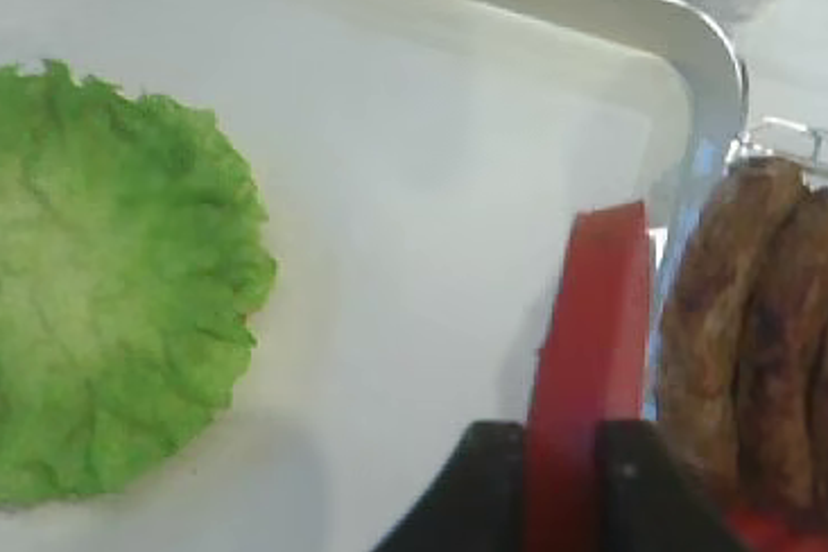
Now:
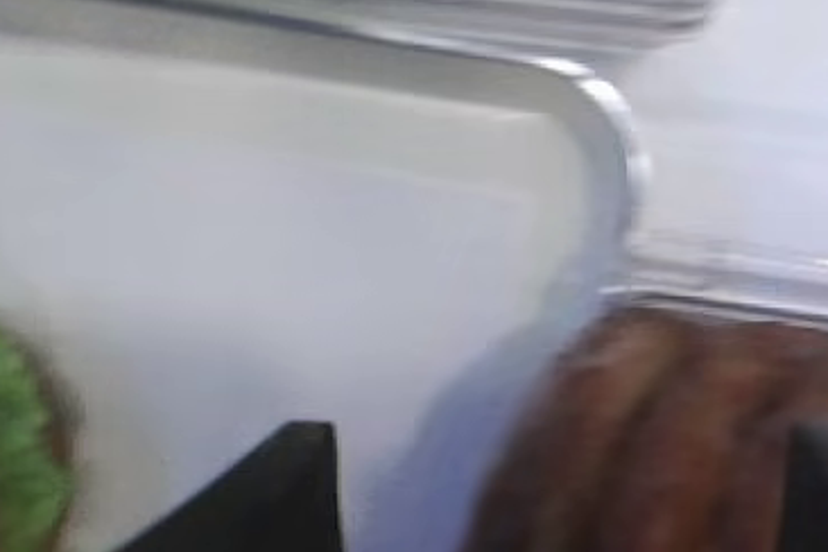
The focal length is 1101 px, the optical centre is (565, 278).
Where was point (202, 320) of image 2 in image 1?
[378, 171]
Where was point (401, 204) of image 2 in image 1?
[552, 106]
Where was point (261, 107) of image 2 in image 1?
[453, 16]
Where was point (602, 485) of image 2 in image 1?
[764, 252]
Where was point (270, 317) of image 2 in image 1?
[435, 177]
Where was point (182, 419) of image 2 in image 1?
[348, 249]
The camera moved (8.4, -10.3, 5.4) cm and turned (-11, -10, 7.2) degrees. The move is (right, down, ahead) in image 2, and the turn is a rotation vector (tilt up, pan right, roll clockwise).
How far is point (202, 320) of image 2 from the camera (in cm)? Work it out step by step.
Match in image 1: (378, 171)
Lens distortion: small
With the camera's turn undone = (378, 171) rotated by (11, 10, -7.2) degrees = (543, -33)
Disparity in y = -33 - 320 = -353 px
Pixels from centre = -33 - 278 = -311 px
Depth = (focal length × move down - pixels from centre × move ahead) / disparity = (1101 × (-10.3) - (-311) × 5.4) / (-353) = (-11340.3 - (-1679.4)) / (-353) = -9660.9 / (-353) = 27.4 cm
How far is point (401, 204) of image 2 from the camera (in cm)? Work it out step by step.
Match in image 1: (552, 106)
Lens distortion: small
With the camera's turn undone = (552, 106) rotated by (11, 10, -7.2) degrees = (713, -133)
Disparity in y = -133 - 204 = -337 px
Pixels from centre = -133 - 278 = -411 px
Depth = (focal length × move down - pixels from centre × move ahead) / disparity = (1101 × (-10.3) - (-411) × 5.4) / (-337) = (-11340.3 - (-2219.4)) / (-337) = -9120.9 / (-337) = 27.1 cm
